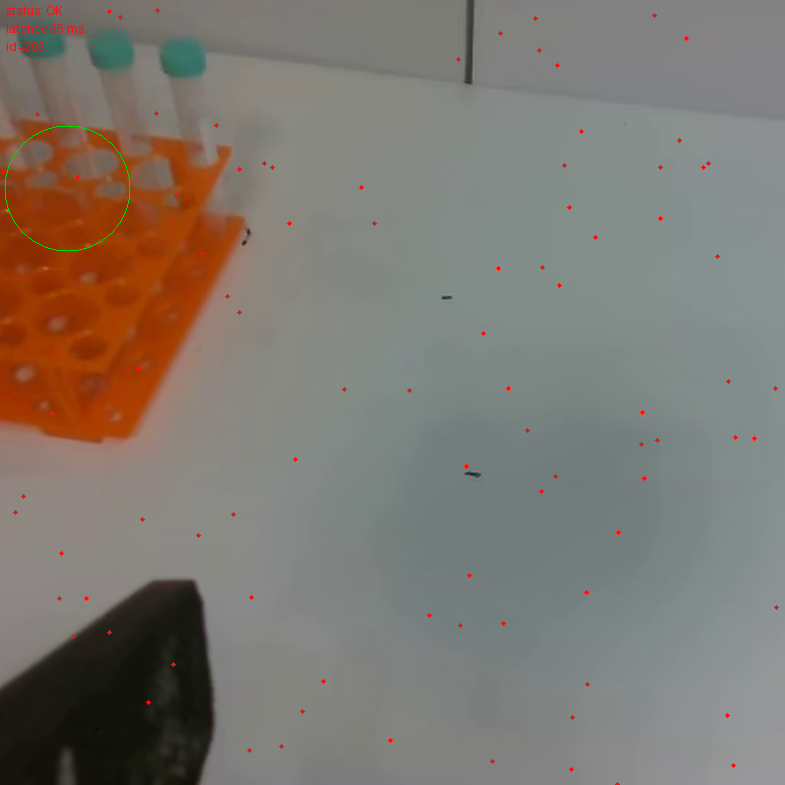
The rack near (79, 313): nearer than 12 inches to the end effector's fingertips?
No.
